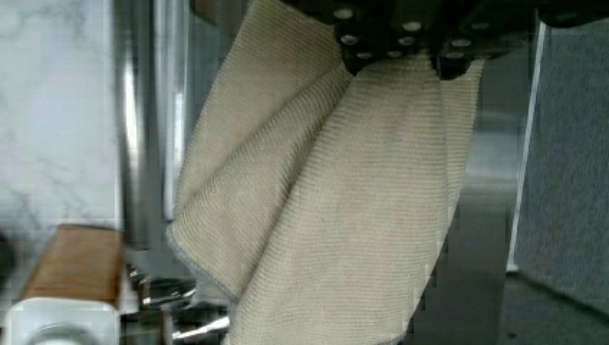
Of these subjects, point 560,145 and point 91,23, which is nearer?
point 91,23

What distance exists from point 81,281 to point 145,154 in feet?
0.44

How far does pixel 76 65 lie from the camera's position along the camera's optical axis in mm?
376

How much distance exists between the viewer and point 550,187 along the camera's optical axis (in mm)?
525

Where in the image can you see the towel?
(345, 209)

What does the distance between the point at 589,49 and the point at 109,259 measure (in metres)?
0.52

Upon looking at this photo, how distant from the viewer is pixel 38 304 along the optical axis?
24.6 centimetres

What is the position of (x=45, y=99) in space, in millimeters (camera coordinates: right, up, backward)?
(-223, 57, -372)

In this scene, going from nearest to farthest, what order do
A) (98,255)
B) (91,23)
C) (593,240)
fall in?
1. (98,255)
2. (91,23)
3. (593,240)

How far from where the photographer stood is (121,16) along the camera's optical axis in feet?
0.62

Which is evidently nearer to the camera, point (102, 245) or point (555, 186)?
point (102, 245)

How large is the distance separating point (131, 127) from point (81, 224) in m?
0.25

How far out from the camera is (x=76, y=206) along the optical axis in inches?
15.54

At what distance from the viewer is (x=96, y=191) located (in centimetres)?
39.8

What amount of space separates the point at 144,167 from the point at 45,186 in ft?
0.79

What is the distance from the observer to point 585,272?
0.48 meters

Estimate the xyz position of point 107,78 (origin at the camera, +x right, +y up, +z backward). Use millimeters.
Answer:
(-176, 78, -385)

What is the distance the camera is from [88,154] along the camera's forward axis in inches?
15.37
